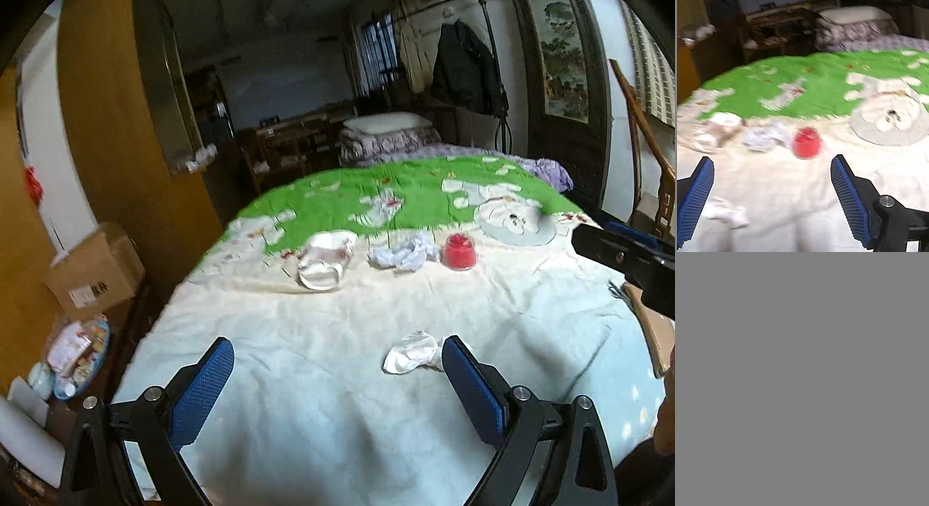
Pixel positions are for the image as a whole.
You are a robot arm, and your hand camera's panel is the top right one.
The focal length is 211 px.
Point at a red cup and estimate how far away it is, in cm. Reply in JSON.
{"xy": [807, 148], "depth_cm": 33.0}
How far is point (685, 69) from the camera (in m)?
1.063
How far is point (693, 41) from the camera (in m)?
1.207
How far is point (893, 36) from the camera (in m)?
1.716
